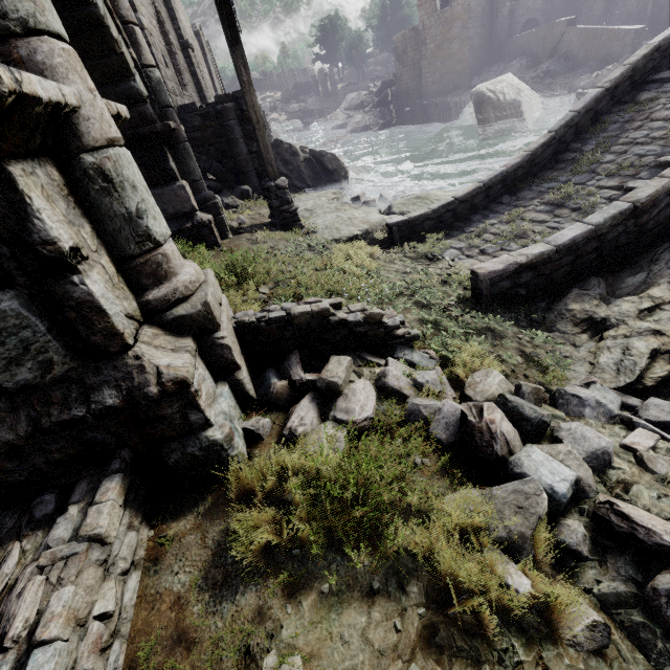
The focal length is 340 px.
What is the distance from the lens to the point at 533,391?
12.2 feet

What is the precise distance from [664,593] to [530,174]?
9.46 metres

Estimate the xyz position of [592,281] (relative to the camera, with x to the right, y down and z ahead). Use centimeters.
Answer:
(443, -93, 577)

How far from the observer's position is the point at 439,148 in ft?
82.1

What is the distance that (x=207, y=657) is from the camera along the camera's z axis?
188cm

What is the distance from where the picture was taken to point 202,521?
2.57 m

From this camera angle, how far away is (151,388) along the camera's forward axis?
2.35 meters

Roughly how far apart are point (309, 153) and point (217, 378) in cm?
1554

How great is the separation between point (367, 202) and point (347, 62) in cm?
7386

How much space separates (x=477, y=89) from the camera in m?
23.7

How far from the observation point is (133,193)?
257cm

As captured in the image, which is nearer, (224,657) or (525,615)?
(224,657)

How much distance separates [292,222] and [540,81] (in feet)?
108

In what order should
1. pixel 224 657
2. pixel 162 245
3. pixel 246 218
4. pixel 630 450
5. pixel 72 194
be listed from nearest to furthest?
pixel 224 657 < pixel 72 194 < pixel 162 245 < pixel 630 450 < pixel 246 218

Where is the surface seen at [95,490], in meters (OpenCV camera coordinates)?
(-1.66, 1.08, 2.32)

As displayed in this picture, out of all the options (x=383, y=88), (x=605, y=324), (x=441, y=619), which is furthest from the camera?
(x=383, y=88)

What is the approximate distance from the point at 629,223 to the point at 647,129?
143 inches

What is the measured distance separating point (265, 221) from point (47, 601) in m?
8.87

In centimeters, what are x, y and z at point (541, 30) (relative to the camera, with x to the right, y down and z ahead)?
(1815, -2670, 2941)

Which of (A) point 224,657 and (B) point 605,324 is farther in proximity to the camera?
(B) point 605,324

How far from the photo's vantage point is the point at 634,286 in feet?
17.8

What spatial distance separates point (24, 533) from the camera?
2.25 meters

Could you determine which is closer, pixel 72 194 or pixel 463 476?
pixel 72 194
